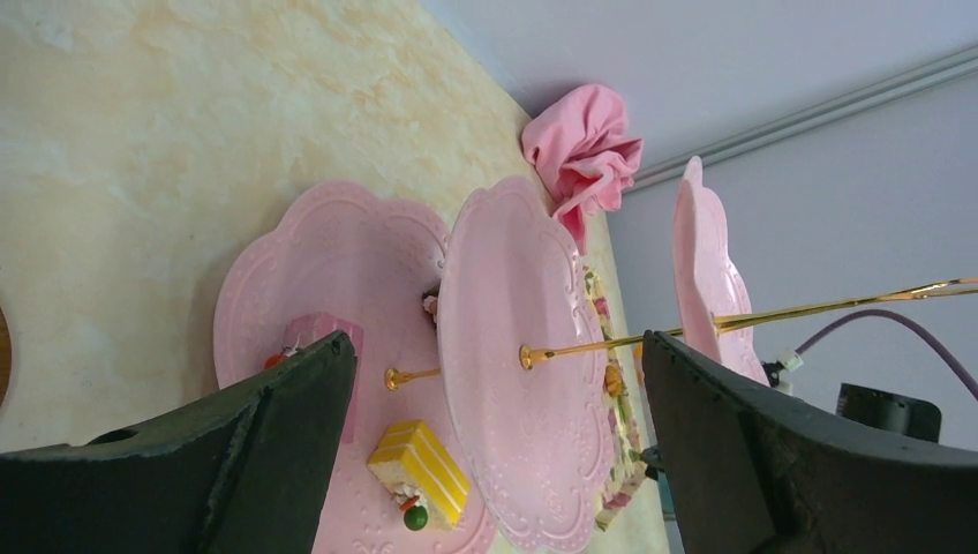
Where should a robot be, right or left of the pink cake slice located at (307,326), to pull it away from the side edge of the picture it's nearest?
Right.
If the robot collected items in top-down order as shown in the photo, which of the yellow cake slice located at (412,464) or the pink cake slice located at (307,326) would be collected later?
The yellow cake slice.
